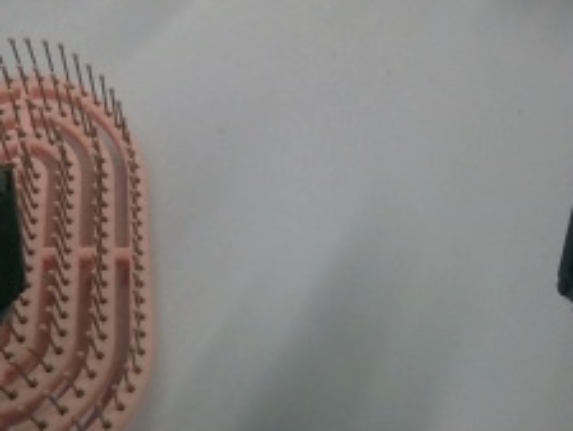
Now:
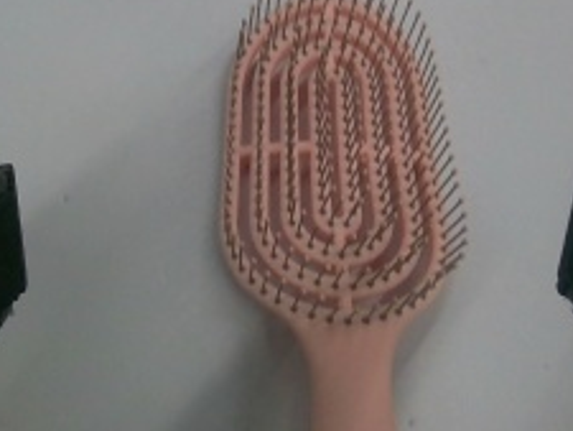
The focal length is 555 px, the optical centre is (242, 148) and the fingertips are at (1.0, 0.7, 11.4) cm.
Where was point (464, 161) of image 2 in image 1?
[190, 250]
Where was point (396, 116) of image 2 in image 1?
[97, 208]
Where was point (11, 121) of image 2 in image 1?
out of view
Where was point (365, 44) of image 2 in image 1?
[69, 129]
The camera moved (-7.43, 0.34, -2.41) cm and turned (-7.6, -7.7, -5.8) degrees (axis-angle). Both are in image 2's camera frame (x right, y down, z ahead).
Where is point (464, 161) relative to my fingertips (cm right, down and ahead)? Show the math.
Match in image 1: (190, 250)
Lens distortion: small
With the camera's turn undone = (190, 250) rotated by (7.6, 7.7, 5.8) degrees = (259, 173)
Disparity in x = 259 - 464 = -205 px
Pixels from centre = 259 - 242 = 17 px
Depth = (focal length * move right - pixels from centre * move ahead) / disparity = (555 * (-7.43) - 17 * (-2.41)) / (-205) = (-4123.65 - (-40.97)) / (-205) = -4082.68 / (-205) = 19.9 cm
Right of the camera = (x - centre x) * depth / focal length = (464 - 242) * 19.9 / 555 = 8.0 cm
Down from the camera = (y - centre y) * depth / focal length = (161 - 148) * 19.9 / 555 = 0.5 cm
Offset = (right, down, depth) - fingertips = (8.0, 0.5, 19.9) - (1.0, 0.7, 11.4) = (7.0, -0.2, 8.5) cm
If I closed now, would that point be between the fingertips? no
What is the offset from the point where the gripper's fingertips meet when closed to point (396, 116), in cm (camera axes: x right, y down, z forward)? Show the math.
Match in image 1: (97, 208)
Lens distortion: small
With the camera's turn undone = (97, 208) rotated by (7.6, 7.7, 5.8) degrees = (173, 123)
Disparity in x = 173 - 396 = -223 px
Pixels from centre = 173 - 242 = -69 px
Depth = (focal length * move right - pixels from centre * move ahead) / disparity = (555 * (-7.43) - (-69) * (-2.41)) / (-223) = (-4123.65 - 166.29) / (-223) = -4289.94 / (-223) = 19.2 cm
Right of the camera = (x - centre x) * depth / focal length = (396 - 242) * 19.2 / 555 = 5.3 cm
Down from the camera = (y - centre y) * depth / focal length = (116 - 148) * 19.2 / 555 = -1.1 cm
Offset = (right, down, depth) - fingertips = (5.3, -1.1, 19.2) - (1.0, 0.7, 11.4) = (4.3, -1.8, 7.8) cm
If I closed now, would that point be between the fingertips? no
